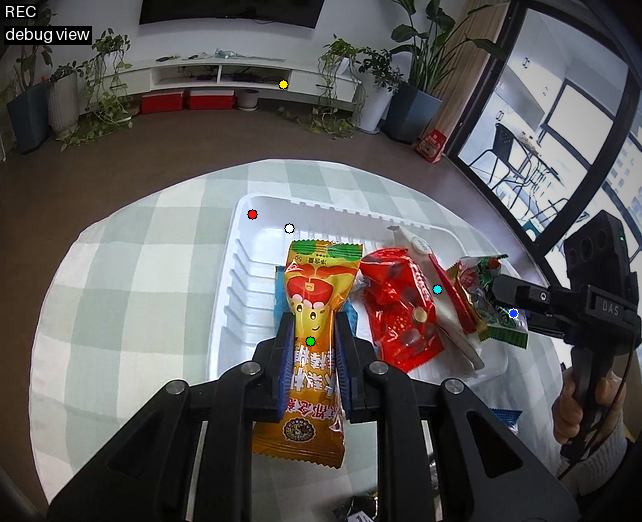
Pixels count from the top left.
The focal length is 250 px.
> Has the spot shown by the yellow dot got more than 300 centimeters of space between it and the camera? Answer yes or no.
No
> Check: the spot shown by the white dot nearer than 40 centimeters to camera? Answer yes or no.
Yes
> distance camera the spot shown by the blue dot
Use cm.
Somewhere near 15.7 centimeters.
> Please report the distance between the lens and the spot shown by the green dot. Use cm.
That's 11.2 centimeters.
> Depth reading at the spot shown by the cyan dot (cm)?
The spot shown by the cyan dot sits about 22.0 centimeters away.
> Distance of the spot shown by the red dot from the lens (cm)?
Depth: 25.0 centimeters.
